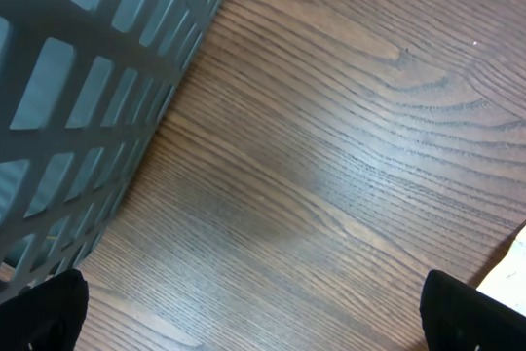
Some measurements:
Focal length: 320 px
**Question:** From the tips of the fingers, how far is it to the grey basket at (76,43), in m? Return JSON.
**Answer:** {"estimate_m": 0.087}

